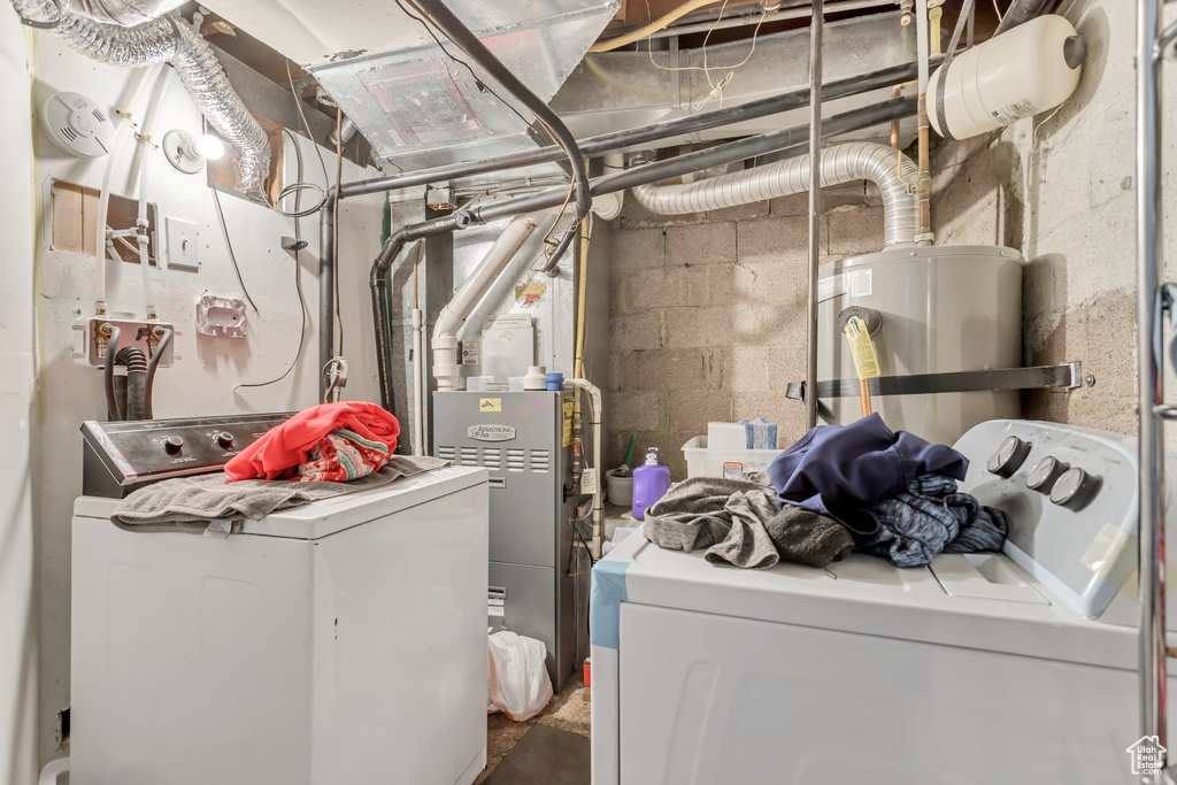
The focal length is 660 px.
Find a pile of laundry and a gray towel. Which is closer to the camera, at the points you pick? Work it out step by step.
Pile of laundry: at (833, 502), depth ≈ 79.7 cm
Gray towel: at (240, 498), depth ≈ 105.6 cm
Compare the depths: 79.7 < 105.6
Closer: pile of laundry
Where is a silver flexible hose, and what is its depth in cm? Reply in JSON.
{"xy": [798, 182], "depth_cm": 170.5}
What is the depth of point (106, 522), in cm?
112.9
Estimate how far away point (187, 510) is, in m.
1.052
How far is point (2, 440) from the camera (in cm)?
118.9
